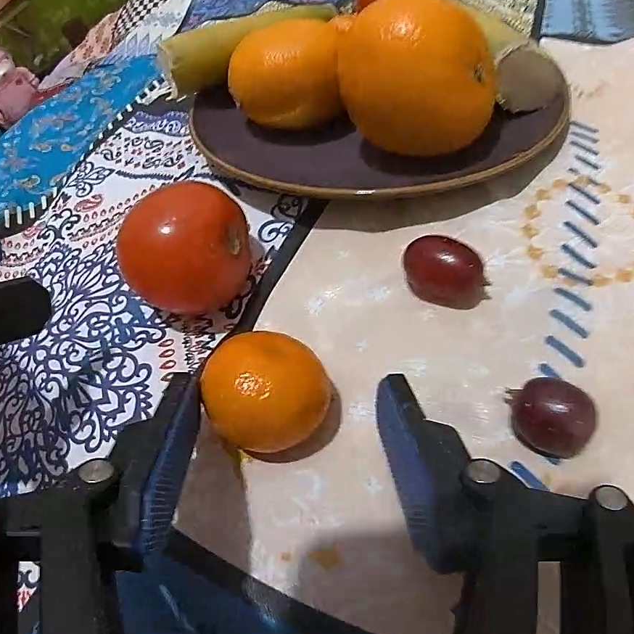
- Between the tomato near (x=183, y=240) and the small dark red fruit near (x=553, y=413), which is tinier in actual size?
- the small dark red fruit
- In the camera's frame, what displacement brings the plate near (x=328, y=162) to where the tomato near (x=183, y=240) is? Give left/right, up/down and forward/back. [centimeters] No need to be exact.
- left: 5 cm, down: 4 cm, back: 5 cm
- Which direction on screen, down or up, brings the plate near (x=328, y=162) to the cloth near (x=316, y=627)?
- down
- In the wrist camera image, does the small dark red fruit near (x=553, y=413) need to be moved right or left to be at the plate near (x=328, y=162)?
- left
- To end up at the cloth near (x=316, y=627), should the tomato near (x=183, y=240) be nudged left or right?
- right
